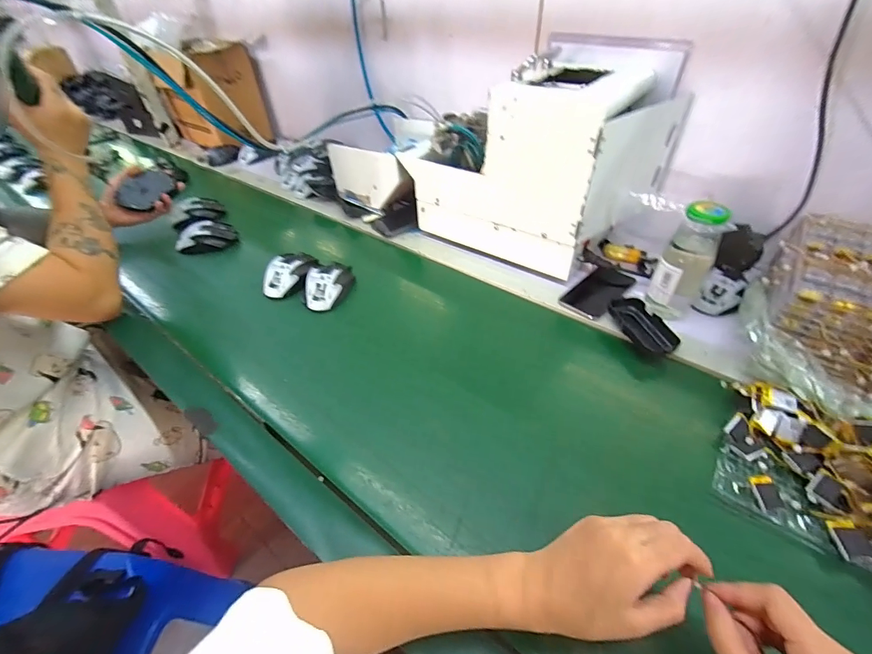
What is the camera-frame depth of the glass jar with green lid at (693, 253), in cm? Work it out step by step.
Edge pixels: (715, 202), (659, 316)
True size across the view ≈ 17.8 cm
Size in the image = √((715 − 659)² + (316 − 202)²) = 127 px
Focal length ≈ 380 px
Distance = focal length × true size ÷ size in the image = 380 × 17.8 ÷ 127 = 53.3 cm
